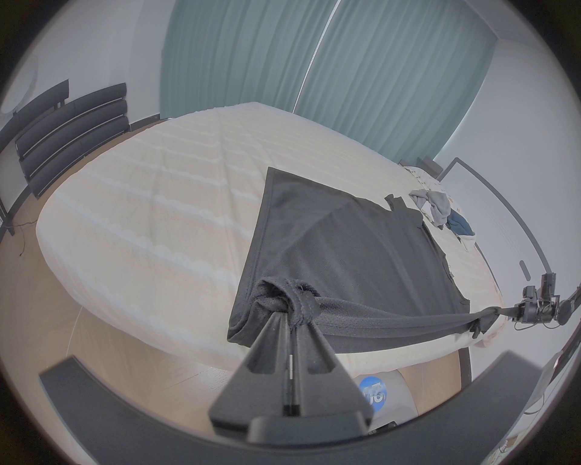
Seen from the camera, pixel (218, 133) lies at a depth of 40.5 centimetres.
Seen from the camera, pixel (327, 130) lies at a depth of 101.7 centimetres.
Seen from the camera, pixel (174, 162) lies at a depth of 26.5 centimetres.
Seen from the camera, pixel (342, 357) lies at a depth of 14.7 centimetres.
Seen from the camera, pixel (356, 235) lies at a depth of 29.0 centimetres.
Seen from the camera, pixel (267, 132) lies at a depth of 53.8 centimetres.
